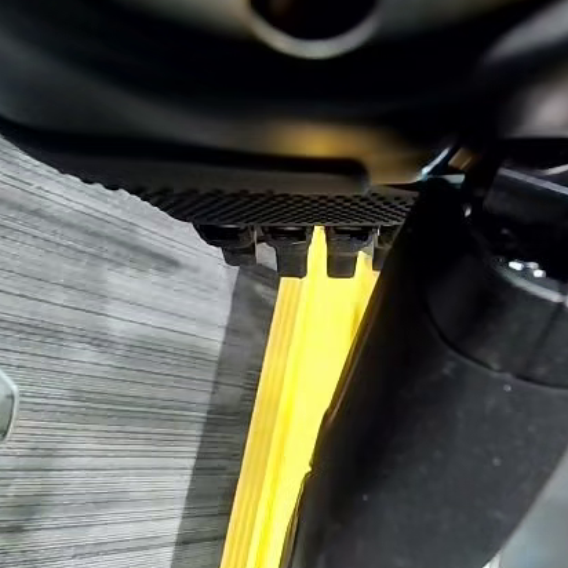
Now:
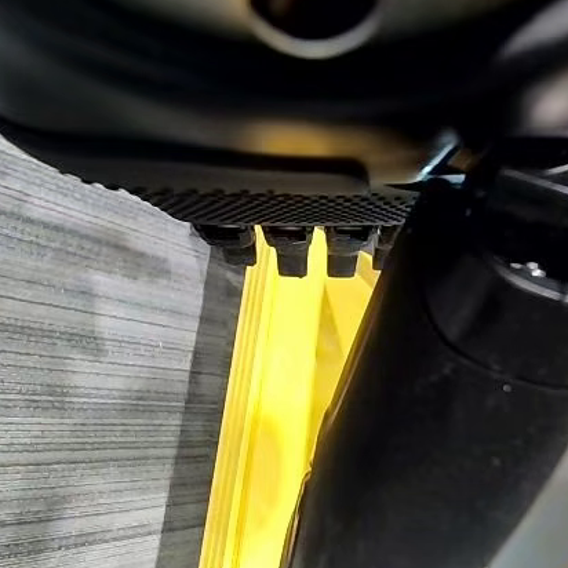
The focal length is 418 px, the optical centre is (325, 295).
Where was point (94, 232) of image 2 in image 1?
[127, 239]
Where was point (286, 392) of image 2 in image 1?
[312, 410]
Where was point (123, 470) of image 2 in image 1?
[141, 479]
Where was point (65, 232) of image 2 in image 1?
[100, 238]
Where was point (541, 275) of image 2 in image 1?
on the gripper
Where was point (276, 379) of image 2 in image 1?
[304, 397]
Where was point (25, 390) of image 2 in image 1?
[51, 395]
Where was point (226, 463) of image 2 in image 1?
[251, 480]
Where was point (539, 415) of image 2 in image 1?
on the gripper
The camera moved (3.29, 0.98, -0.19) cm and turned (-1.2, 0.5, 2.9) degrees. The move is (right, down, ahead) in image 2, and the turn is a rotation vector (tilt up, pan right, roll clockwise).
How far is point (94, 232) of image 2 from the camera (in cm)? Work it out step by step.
Same point in image 1: (127, 239)
Lens distortion: small
Corrected for the turn = (127, 239) rotated by (1.2, -0.5, -2.9) degrees = (119, 240)
Disparity in x = 119 - 94 = 25 px
Pixels from centre = 119 - 325 = -206 px
Depth = (focal length * move right - pixels from centre * move ahead) / disparity = (418 * 3.29 - (-206) * (-0.19)) / 25 = (1375.22 - 39.14) / 25 = 1336.08 / 25 = 53.4 cm
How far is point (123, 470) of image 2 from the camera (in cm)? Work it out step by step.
Same point in image 1: (141, 479)
Lens distortion: small
Corrected for the turn = (141, 479) rotated by (1.2, -0.5, -2.9) degrees = (148, 478)
Disparity in x = 148 - 123 = 25 px
Pixels from centre = 148 - 325 = -177 px
Depth = (focal length * move right - pixels from centre * move ahead) / disparity = (418 * 3.29 - (-177) * (-0.19)) / 25 = (1375.22 - 33.63) / 25 = 1341.59 / 25 = 53.7 cm
